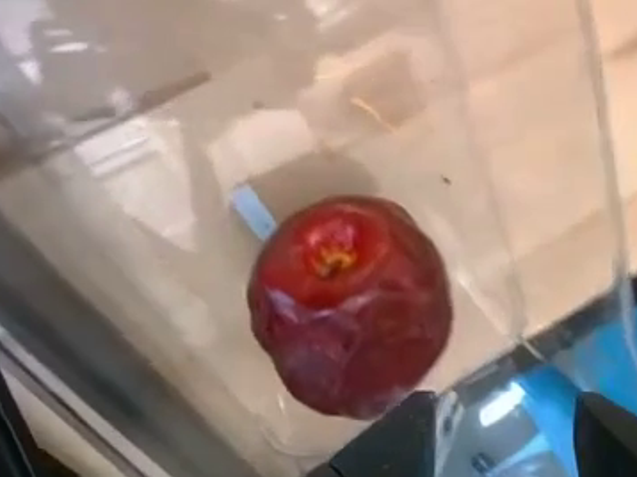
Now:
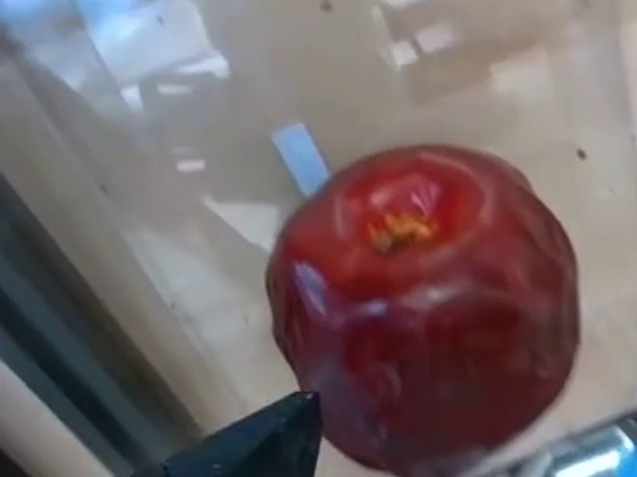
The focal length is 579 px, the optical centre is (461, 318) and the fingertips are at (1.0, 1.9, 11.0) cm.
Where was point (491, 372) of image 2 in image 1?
[397, 342]
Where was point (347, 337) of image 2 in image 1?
[311, 333]
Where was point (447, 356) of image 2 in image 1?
[371, 336]
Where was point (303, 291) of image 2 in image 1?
[279, 307]
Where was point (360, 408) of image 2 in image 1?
[322, 376]
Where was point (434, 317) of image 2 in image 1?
[361, 314]
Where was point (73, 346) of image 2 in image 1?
[101, 361]
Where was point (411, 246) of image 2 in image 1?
[341, 271]
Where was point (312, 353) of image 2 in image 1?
[288, 345]
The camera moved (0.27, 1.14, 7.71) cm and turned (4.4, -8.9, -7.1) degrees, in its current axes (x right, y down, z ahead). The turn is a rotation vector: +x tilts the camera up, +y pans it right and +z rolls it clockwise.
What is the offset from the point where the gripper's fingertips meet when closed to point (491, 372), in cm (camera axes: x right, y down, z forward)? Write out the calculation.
Match in image 1: (397, 342)
Lens distortion: small, but the parallax is too slight for a reliable depth
Depth ≈ 12.1 cm
Right of the camera = (x - centre x) * depth / focal length = (491 - 461) * 12.1 / 579 = 0.6 cm
Down from the camera = (y - centre y) * depth / focal length = (372 - 318) * 12.1 / 579 = 1.1 cm
From the fingertips = (right, down, depth) - fingertips = (0.6, 1.1, 12.1) - (1.0, 1.9, 11.0) = (-0.4, -0.8, 1.1) cm
Between the fingers? maybe
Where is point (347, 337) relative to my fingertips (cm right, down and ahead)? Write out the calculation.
Match in image 1: (311, 333)
Lens distortion: small
Corrected for the turn = (311, 333) rotated by (-4.4, 8.9, 7.1) degrees = (400, 364)
Shift in x = 400 - 347 = 53 px
Pixels from centre = 400 - 461 = -61 px
Depth = (focal length * move right - pixels from centre * move ahead) / shift = (579 * 0.27 - (-61) * 7.71) / 53 = (156.33 - (-470.31)) / 53 = 626.64 / 53 = 11.8 cm
Right of the camera = (x - centre x) * depth / focal length = (347 - 461) * 11.8 / 579 = -2.3 cm
Down from the camera = (y - centre y) * depth / focal length = (337 - 318) * 11.8 / 579 = 0.4 cm
From the fingertips = (right, down, depth) - fingertips = (-2.3, 0.4, 11.8) - (1.0, 1.9, 11.0) = (-3.3, -1.5, 0.8) cm
Between the fingers? maybe
